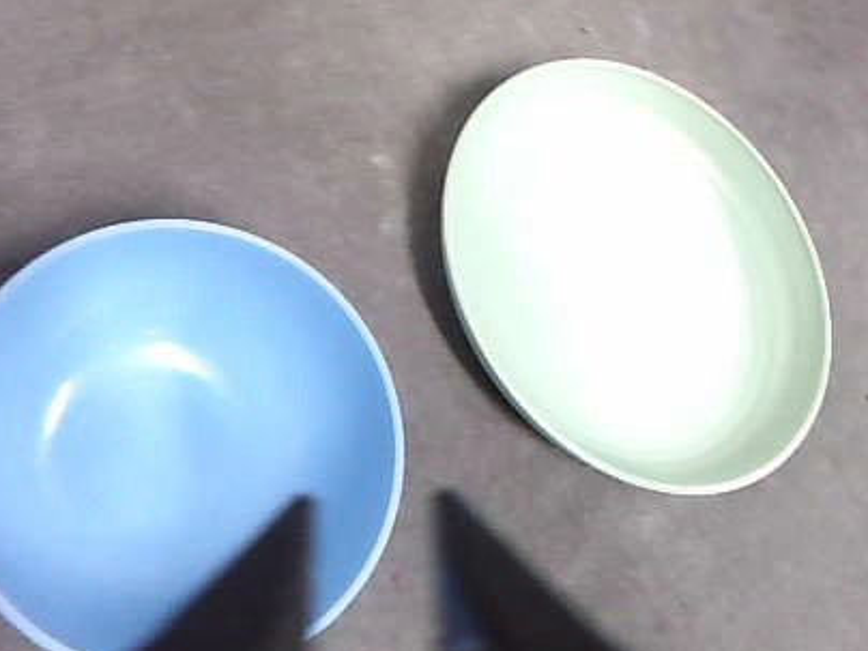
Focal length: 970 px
State whether the blue bowl at <162, 381> appears to the right or left of the fingertips in the image. -> left
In the camera image, which side of the green plate at <634, 273> is the gripper on: left or right? -> left
If the robot picked up the green plate at <634, 273>, which way would it have to carry it in the image to reach the blue bowl at <162, 381>, down or up? -> down
